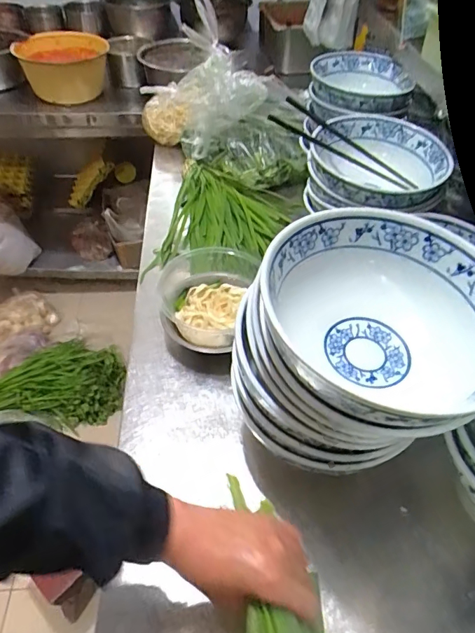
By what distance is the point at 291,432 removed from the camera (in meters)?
0.420

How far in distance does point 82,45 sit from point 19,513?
154.4 centimetres

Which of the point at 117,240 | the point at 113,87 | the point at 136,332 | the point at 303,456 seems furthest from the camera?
the point at 117,240

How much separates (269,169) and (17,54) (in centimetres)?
89.3

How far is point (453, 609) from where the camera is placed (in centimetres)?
44.8

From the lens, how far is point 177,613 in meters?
0.448

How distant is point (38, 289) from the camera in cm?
181.5

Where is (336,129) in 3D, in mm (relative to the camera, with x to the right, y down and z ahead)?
(161, -303, 735)

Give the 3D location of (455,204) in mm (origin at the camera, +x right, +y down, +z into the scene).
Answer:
(405, -209, 843)

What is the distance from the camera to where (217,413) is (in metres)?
0.593

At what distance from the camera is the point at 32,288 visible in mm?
1810

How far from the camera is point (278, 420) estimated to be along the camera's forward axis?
42.0 cm

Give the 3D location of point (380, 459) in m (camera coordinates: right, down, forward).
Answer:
(0.138, 0.138, 0.437)

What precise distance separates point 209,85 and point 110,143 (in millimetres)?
1039

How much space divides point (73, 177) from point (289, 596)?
203.8 centimetres

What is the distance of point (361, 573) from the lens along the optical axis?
47.5 cm

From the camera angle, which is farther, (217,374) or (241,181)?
(241,181)

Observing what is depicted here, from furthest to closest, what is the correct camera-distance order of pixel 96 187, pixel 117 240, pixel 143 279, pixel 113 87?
pixel 96 187 > pixel 117 240 > pixel 113 87 > pixel 143 279

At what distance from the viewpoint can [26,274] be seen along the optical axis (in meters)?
1.730

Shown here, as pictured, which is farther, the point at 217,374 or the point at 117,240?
the point at 117,240

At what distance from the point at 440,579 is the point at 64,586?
747mm

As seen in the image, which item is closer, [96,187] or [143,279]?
[143,279]
